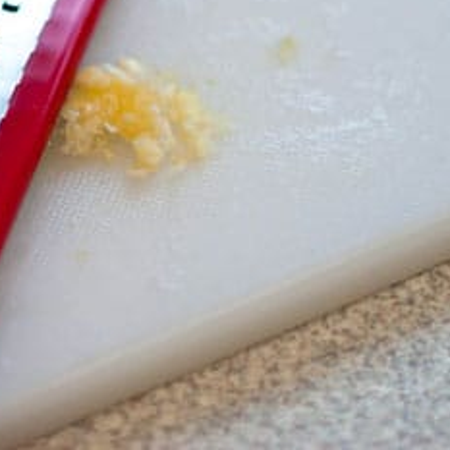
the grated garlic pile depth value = 34.7 cm
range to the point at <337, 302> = 33.3 cm
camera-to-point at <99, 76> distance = 35.3 cm
